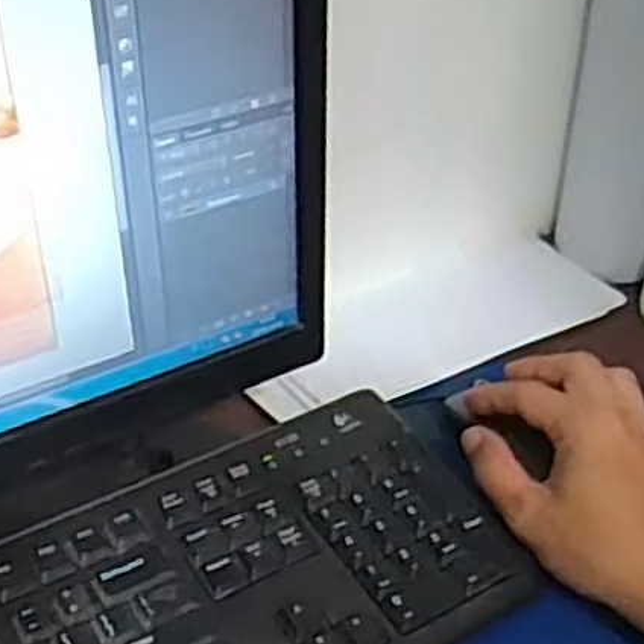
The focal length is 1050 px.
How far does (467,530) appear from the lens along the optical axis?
1.653 ft

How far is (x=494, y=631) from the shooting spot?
0.47 m

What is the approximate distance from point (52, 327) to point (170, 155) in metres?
0.08

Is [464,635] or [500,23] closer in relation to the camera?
[464,635]

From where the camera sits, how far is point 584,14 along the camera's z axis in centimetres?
66.2

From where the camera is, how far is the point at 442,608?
1.560 feet

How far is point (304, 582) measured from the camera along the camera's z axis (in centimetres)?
47.5

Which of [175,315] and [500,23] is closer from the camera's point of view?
[175,315]

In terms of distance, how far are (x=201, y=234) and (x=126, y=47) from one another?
0.288 ft

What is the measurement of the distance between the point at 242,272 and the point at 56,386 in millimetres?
97

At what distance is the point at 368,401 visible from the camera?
0.57 meters

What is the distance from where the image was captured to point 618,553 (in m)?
0.47

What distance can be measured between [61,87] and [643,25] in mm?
387

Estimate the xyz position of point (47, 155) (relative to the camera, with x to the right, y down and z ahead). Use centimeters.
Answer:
(-10.1, -6.0, 39.3)

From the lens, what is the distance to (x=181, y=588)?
464 mm

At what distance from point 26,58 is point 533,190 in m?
0.42

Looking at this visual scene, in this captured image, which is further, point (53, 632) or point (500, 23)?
point (500, 23)

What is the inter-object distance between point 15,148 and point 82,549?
0.19 metres

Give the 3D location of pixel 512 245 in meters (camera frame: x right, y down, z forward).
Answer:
(0.128, -0.050, 0.723)

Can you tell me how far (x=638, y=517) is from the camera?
1.547 ft

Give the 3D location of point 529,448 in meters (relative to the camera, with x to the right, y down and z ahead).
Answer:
(0.106, 0.065, 0.536)
